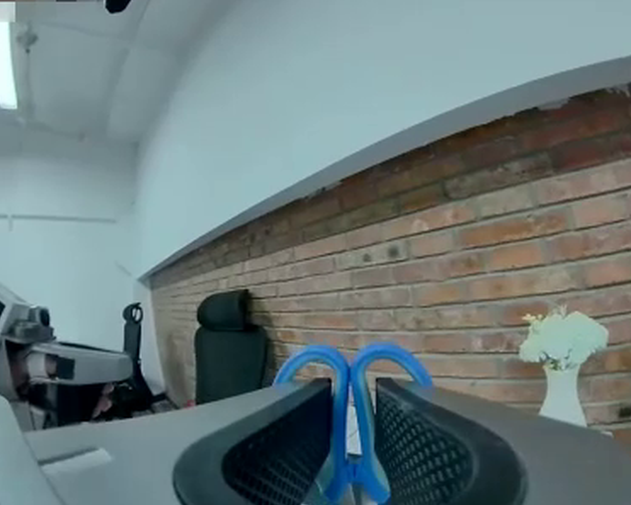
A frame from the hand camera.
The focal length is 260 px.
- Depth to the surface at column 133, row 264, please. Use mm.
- About 2824 mm from the camera.
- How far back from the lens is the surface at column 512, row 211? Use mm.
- That's 428 mm.
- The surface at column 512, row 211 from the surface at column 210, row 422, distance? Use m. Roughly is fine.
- About 0.58 m.
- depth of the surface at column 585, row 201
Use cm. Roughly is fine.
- Looks like 32 cm.
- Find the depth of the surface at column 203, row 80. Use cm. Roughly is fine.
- About 132 cm from the camera.
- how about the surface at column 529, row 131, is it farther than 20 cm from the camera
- yes
